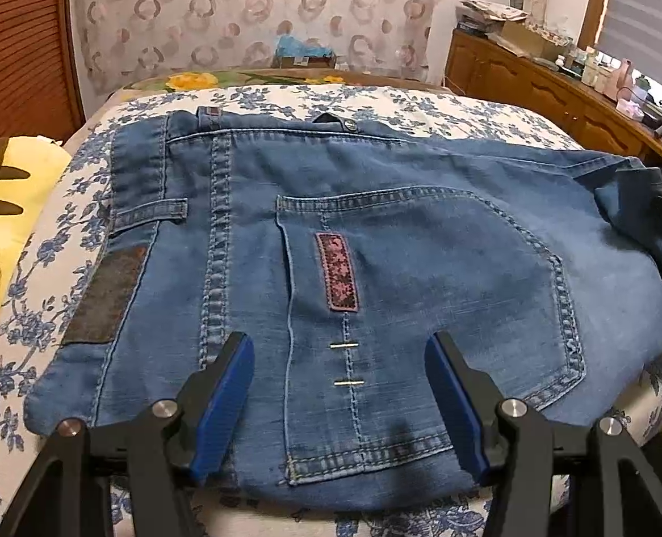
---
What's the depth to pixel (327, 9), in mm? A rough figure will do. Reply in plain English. Close to 1610 millimeters.
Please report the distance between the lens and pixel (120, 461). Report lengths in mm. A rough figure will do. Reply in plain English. I'd say 60 millimeters.
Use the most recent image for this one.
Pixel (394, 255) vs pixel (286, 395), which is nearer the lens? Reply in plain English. Pixel (286, 395) is the nearer one.
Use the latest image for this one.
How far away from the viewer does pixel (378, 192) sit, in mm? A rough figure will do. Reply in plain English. I'd estimate 209 millimeters.
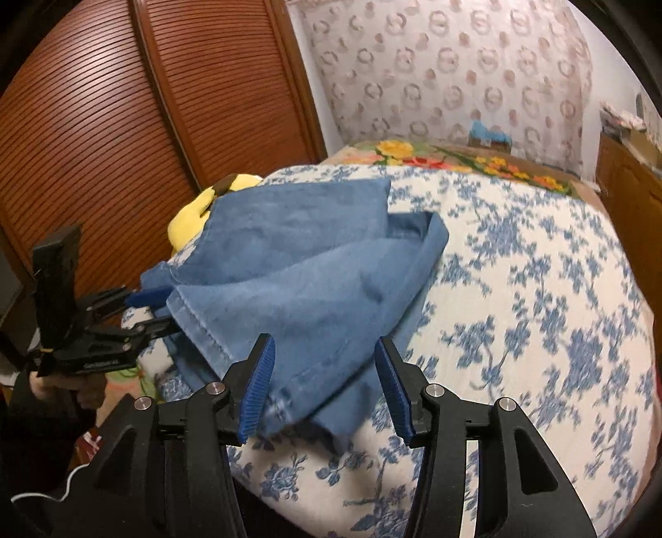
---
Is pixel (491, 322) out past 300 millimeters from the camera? nope
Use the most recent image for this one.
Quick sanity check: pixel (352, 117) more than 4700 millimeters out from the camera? nope
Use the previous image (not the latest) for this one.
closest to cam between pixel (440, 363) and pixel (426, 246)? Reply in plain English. It looks like pixel (440, 363) is nearer.
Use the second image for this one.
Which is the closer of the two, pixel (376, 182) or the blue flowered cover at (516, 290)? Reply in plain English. The blue flowered cover at (516, 290), it seems.
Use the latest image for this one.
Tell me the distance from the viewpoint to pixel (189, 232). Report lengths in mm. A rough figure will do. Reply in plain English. Around 589 millimeters.
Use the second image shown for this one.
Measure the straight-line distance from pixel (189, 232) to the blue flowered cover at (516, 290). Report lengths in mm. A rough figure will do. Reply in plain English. Somewhere around 676 millimeters.
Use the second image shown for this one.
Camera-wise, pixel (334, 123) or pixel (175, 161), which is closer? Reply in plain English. Pixel (175, 161) is closer to the camera.
